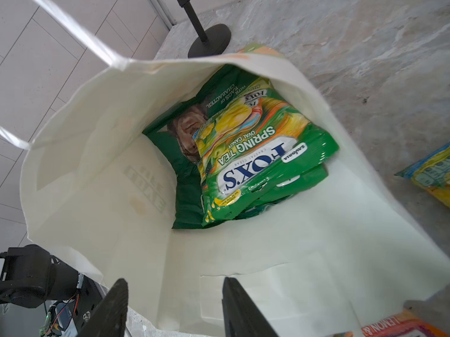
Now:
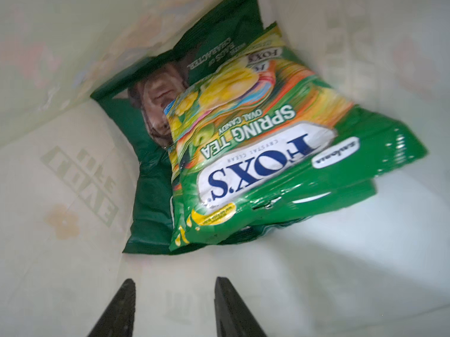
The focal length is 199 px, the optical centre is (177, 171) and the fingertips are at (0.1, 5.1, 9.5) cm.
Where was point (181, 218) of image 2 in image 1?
[208, 205]
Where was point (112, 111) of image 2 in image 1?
[157, 140]
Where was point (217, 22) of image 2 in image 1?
[224, 75]
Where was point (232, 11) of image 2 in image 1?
[233, 67]
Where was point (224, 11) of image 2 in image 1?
[227, 69]
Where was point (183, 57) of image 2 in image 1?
[202, 100]
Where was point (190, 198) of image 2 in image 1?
[213, 191]
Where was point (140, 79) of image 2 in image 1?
[175, 117]
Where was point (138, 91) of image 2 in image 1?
[173, 125]
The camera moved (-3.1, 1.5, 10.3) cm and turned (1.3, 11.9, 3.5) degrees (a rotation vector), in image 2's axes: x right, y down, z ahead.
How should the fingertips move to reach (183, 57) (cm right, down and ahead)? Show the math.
Match in image 1: (202, 100)
Lens distortion: small
With the camera's turn undone = (202, 100) rotated by (-1.3, -11.9, -3.5) degrees = (156, 105)
Parallax in y = 105 − 57 = 48 px
Pixels from centre = 105 − 171 = -66 px
Depth = (focal length × move down − pixels from centre × move ahead) ÷ parallax = (199 × 1.5 − (-66) × 10.3) ÷ 48 = (298.5 − (-679.8)) ÷ 48 = 978.3 ÷ 48 = 20.4 cm
Right of the camera ≈ 0.6 cm
Down from the camera ≈ -10.9 cm
From the fingertips = (right, down, depth) − fingertips = (0.6, -10.9, 20.4) − (0.1, 5.1, 9.5) = (0.5, -16.0, 10.9) cm
Between the fingers? no
